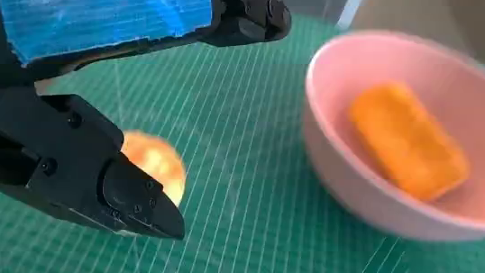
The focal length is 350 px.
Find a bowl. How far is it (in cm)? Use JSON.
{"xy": [453, 87], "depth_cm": 33.2}
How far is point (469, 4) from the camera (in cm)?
208.1
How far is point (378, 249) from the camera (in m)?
0.29
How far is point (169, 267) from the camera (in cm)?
25.6
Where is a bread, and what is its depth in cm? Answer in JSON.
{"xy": [417, 155], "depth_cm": 29.4}
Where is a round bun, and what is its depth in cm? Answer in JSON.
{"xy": [151, 153], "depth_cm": 26.8}
